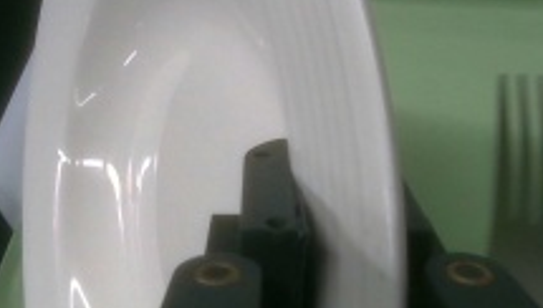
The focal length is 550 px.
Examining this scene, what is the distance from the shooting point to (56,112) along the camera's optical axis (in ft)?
0.689

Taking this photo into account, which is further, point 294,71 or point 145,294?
point 145,294

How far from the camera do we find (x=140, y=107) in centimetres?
19.2

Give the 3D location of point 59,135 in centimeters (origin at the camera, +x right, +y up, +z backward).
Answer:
(-8.1, 0.7, -20.7)

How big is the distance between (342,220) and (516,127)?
11.4 centimetres

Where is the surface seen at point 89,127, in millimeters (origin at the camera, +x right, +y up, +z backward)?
(-67, 10, -202)

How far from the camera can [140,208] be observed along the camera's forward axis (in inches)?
7.37

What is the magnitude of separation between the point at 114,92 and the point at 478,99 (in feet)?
0.411

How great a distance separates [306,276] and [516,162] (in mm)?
107

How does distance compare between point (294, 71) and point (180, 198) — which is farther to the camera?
point (180, 198)

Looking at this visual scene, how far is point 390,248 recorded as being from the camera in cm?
6.7

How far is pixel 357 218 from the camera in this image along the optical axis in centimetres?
7.1

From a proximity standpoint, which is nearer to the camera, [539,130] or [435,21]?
[539,130]

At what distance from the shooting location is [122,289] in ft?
0.607

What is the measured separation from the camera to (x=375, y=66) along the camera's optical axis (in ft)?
0.223

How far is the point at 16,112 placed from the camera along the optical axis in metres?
0.490

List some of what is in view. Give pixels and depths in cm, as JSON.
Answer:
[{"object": "fork", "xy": [531, 172], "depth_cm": 15.9}]

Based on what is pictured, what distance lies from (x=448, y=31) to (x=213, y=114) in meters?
0.091
